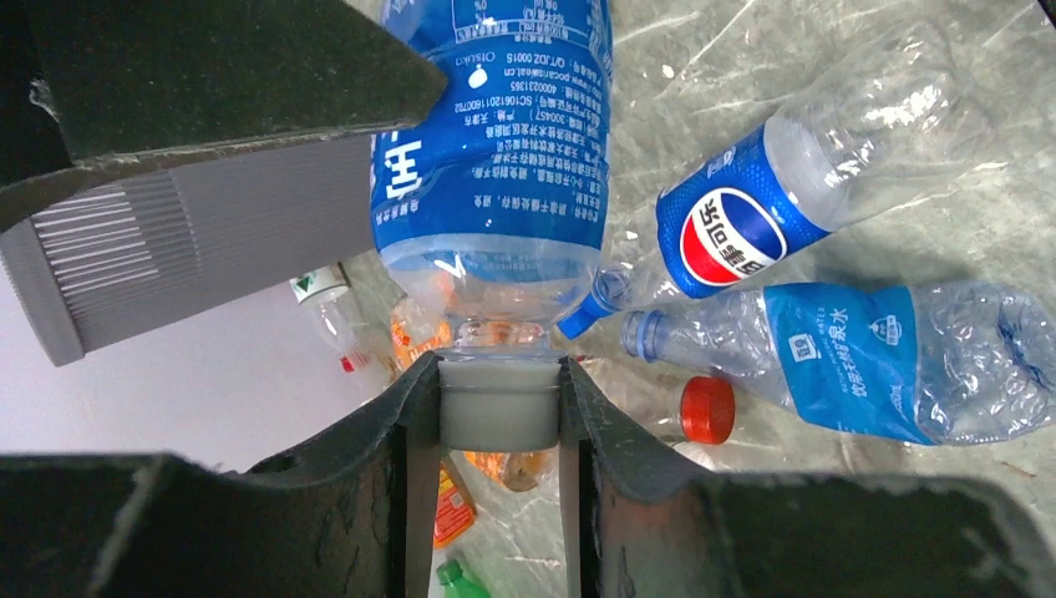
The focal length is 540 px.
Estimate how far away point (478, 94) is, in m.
0.113
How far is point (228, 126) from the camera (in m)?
0.102
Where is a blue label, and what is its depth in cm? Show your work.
Position in the image: (841, 329)
Edges: (785, 375), (917, 355)
Size in the image = sqrt((917 - 785)^2 + (375 - 355)^2) = 134 px
Actual size: about 5.9 cm
Depth = focal length * actual size / size in the image = 540 * 5.9 / 134 = 23.8 cm
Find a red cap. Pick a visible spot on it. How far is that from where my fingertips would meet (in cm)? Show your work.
Where the fingertips would meet: pixel (504, 365), depth: about 14.9 cm
Red cap: pixel (709, 408), depth: about 31.2 cm
Forward = object depth - fingertip depth = 31.2 - 14.9 = 16.3 cm
Right of the fingertips: about 11.2 cm
Down from the fingertips: about 4.4 cm
Straight-line distance = sqrt(forward^2 + right^2 + down^2) = sqrt(16.3^2 + 11.2^2 + 4.4^2) = 20.3 cm
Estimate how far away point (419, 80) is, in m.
0.112
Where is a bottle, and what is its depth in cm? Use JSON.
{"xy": [918, 364], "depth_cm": 21.7}
